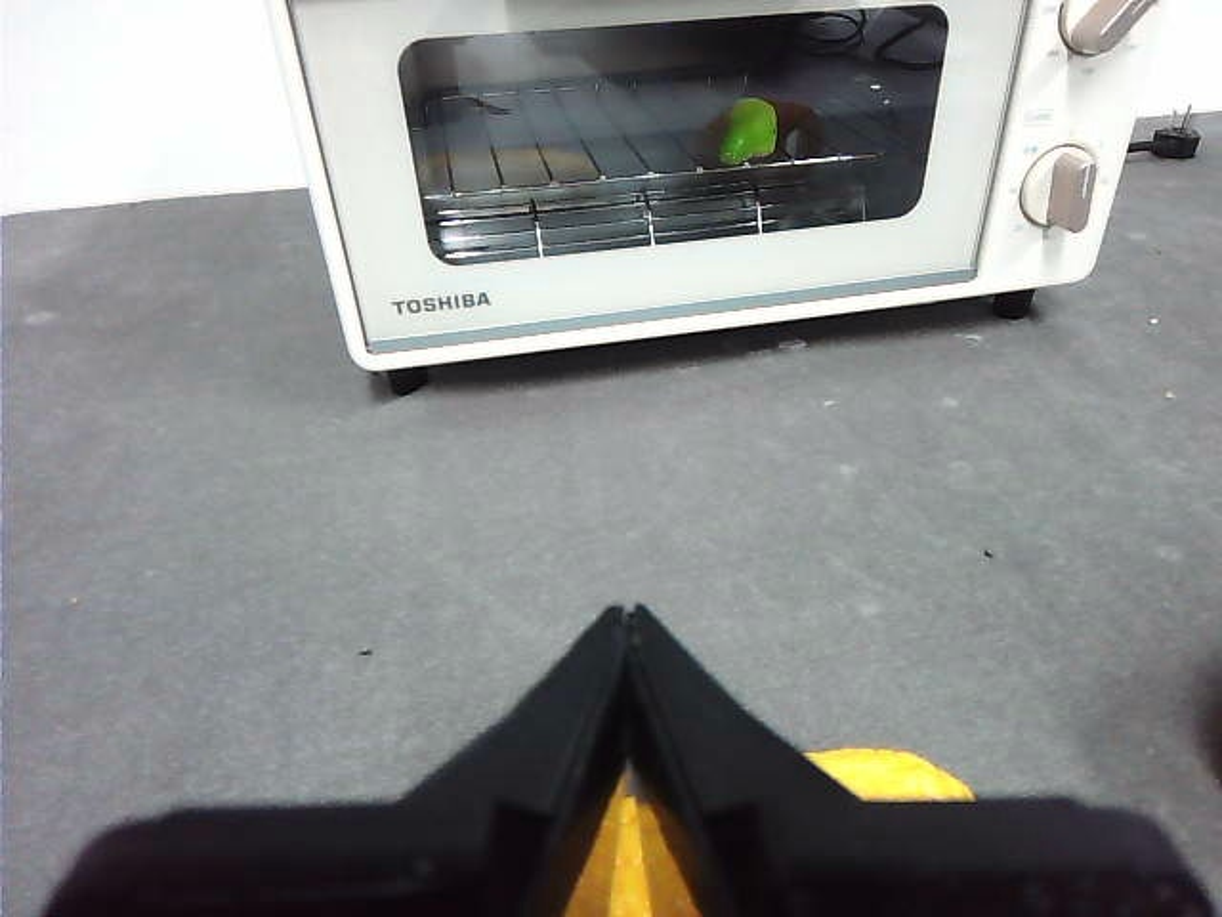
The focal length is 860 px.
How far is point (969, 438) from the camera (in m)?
0.372
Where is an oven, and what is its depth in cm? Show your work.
Pixel: (694, 195)
Edges: (310, 185), (1116, 185)
Size in pixels = 1116 - 310 = 806 px
Real size ≈ 35.4 cm
Distance = focal length × real size / size in pixels = 860 × 35.4 / 806 = 37.8 cm
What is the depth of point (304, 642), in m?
0.290
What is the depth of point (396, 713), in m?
0.265
